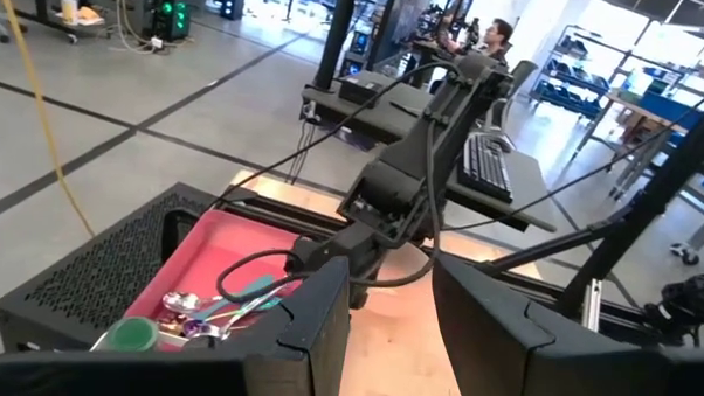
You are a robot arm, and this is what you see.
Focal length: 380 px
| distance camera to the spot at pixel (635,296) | 2.65 metres |
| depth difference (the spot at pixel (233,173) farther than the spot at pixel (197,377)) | 2.45 metres |
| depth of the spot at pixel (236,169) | 2.54 metres |
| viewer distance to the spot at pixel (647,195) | 0.65 metres |
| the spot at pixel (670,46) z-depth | 4.21 metres |
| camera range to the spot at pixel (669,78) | 4.19 metres |
